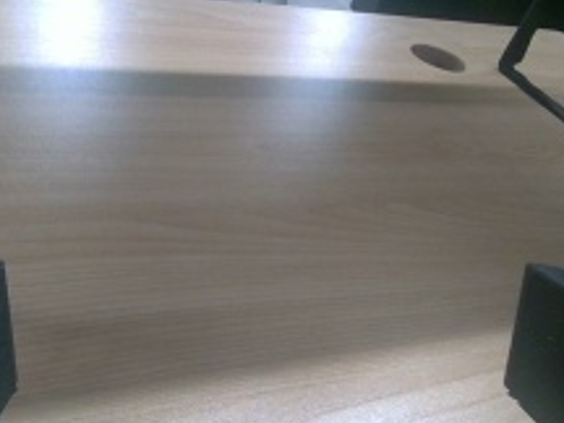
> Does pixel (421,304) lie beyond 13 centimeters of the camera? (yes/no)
yes
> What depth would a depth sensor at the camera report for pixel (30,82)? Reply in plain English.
The depth at pixel (30,82) is 31.7 centimeters.
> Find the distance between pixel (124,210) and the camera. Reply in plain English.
The z-distance from the camera to pixel (124,210) is 25.1 centimeters.
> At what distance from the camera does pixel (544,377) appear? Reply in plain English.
Measured from the camera, pixel (544,377) is 9.9 centimeters away.
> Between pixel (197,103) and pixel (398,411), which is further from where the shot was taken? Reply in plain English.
Of pixel (398,411) and pixel (197,103), the one farther from the camera is pixel (197,103).
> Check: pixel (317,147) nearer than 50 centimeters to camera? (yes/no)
yes
